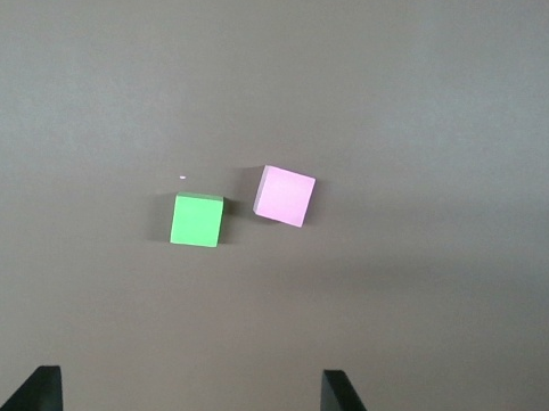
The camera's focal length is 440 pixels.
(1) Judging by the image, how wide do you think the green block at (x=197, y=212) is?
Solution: 5.8cm
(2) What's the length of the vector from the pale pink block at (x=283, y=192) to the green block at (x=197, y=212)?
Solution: 10.8cm
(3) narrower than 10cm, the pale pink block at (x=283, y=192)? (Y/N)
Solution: Y
